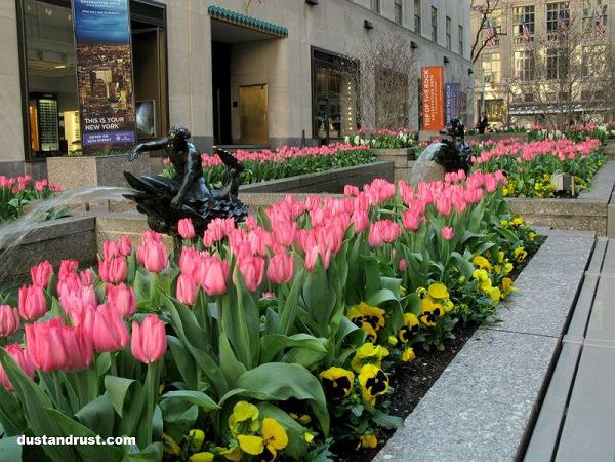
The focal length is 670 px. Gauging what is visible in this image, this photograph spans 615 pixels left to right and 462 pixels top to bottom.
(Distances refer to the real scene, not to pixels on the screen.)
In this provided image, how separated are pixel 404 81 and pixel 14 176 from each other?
17.2 metres

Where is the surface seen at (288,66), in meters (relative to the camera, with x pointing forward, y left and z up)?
(25.94, 0.74, 6.42)

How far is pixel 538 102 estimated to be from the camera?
79.8ft

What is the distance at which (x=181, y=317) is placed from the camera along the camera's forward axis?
2129 millimetres

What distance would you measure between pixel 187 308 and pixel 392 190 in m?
3.06

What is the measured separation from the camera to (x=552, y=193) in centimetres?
872

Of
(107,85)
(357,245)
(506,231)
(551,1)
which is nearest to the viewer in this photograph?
(357,245)

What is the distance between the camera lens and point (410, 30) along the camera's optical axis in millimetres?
38438

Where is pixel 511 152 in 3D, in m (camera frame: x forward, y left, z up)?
(10.94, -3.36, 1.29)

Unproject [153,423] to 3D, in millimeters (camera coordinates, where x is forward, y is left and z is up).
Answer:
(1890, 438, -546)

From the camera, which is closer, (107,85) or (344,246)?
(344,246)

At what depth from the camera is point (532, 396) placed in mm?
2660

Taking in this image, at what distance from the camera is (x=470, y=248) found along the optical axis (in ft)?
15.4

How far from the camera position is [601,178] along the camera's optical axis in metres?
10.8

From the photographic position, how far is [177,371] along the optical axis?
2.29m

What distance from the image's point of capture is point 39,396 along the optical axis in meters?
1.69

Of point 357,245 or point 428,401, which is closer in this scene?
point 428,401

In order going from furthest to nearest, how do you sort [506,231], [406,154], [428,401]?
1. [406,154]
2. [506,231]
3. [428,401]

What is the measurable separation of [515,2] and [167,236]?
3172 inches

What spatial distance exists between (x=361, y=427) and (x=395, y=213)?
9.44 ft

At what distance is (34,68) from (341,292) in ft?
50.3

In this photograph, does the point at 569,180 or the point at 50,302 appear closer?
the point at 50,302

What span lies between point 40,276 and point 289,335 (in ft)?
3.16
